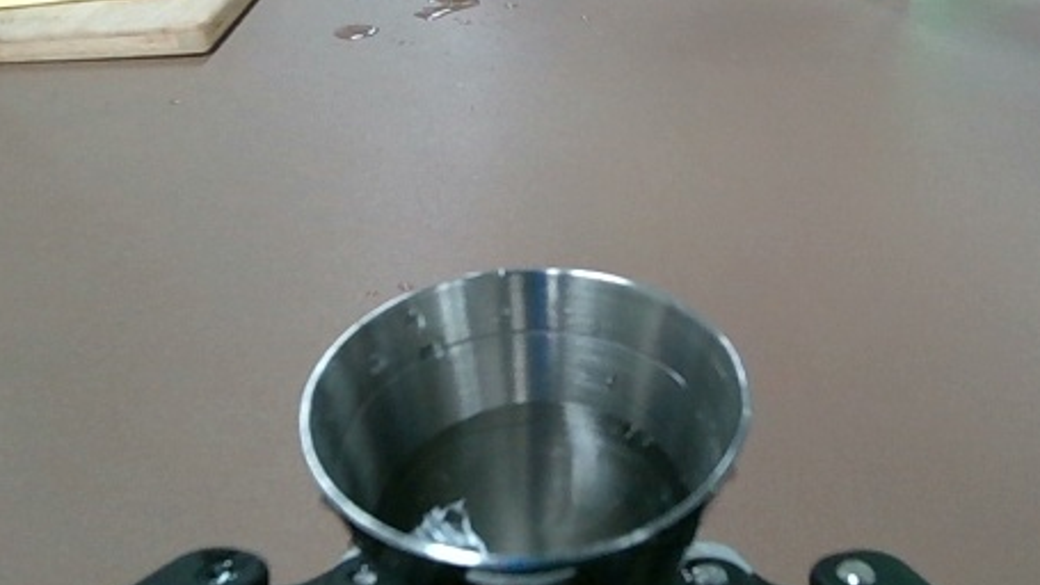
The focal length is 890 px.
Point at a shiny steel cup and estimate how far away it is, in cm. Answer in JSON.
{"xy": [524, 435], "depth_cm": 12.1}
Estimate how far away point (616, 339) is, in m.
0.118
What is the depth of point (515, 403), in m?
0.122
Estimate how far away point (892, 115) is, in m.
0.449
